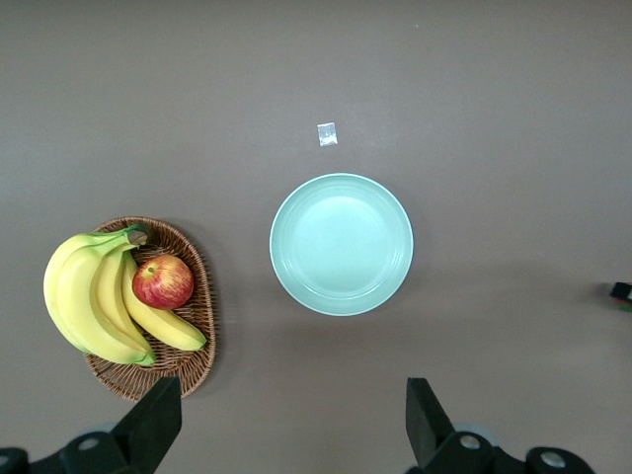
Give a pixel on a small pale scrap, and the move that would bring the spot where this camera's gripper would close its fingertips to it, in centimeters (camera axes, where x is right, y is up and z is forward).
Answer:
(326,134), offset (2.0, 21.1, 37.1)

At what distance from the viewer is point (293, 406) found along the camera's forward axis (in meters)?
0.582

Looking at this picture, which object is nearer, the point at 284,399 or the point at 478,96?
the point at 478,96

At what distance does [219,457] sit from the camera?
601 mm

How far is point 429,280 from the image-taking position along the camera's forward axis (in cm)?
54.7

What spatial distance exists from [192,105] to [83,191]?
21.0cm

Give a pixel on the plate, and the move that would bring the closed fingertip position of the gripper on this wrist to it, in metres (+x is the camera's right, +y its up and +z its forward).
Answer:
(343, 244), offset (0.044, 0.058, 0.381)

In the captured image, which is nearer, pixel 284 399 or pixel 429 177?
pixel 429 177

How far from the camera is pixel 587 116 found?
1.669 feet

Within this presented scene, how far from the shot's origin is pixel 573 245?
0.528m

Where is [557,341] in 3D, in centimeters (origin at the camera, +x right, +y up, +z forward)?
(34.2, -14.3, 54.4)

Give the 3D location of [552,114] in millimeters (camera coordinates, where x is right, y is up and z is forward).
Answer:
(315, 172, 512)

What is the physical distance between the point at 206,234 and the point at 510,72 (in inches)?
18.76

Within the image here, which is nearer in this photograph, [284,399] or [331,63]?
[331,63]

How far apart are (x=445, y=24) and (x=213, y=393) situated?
628 mm

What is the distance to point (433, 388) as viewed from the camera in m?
0.563

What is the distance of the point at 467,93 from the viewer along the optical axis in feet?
1.693

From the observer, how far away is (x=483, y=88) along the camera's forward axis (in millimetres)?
514

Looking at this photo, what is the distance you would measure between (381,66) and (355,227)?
0.223 m
